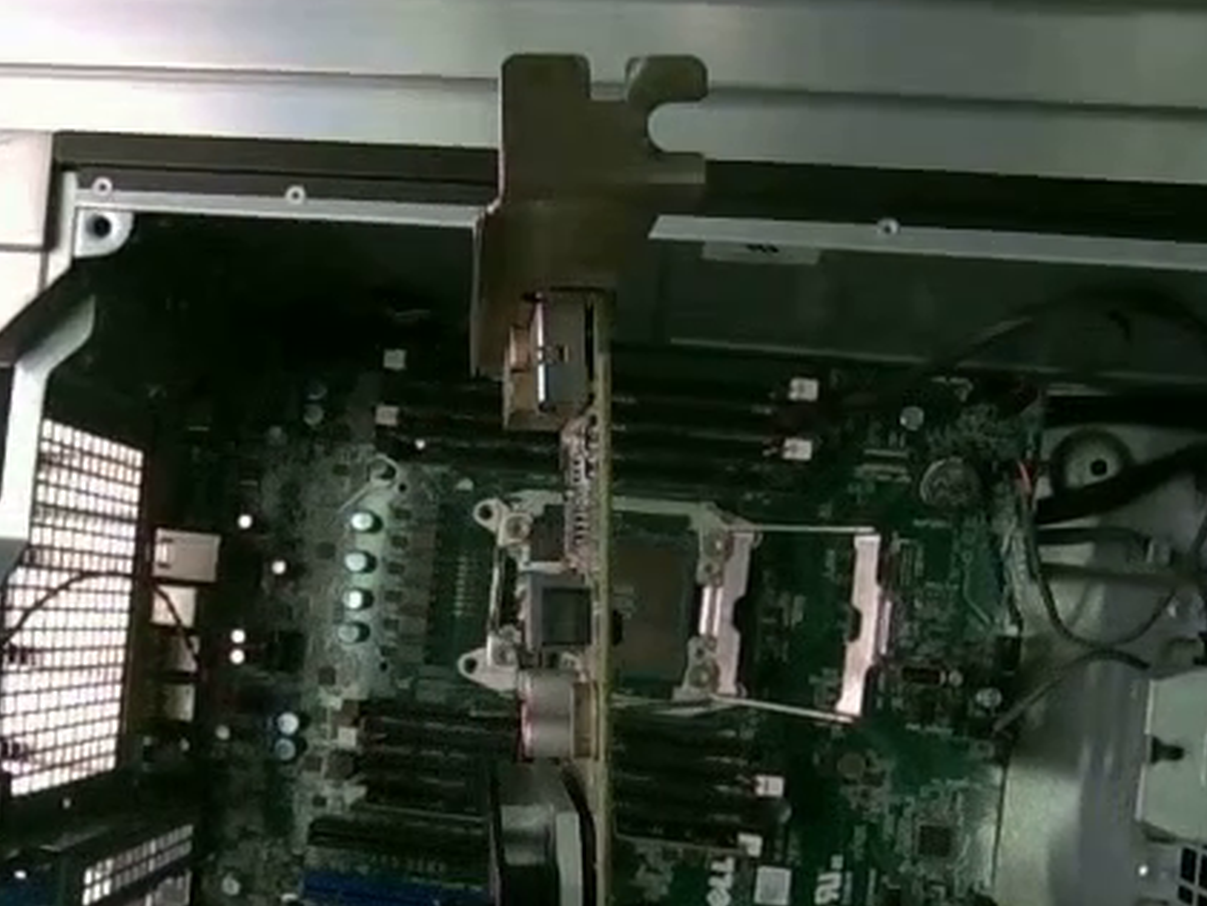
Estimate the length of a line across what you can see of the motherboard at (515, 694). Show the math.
True size: about 29.1 cm
Opposite edges: (179, 677), (998, 719)
Size in pixels = sqrt((998 - 179)^2 + (719 - 677)^2) = 820 px
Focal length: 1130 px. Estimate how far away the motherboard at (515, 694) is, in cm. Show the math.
Distance = focal length * true size / size in pixels = 1130 * 29.1 / 820 = 40.1 cm
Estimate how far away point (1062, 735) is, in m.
0.395
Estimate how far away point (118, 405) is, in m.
0.352
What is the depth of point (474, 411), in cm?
41.0
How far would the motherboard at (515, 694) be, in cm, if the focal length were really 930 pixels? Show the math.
Distance = focal length * true size / size in pixels = 930 * 29.1 / 820 = 33.0 cm
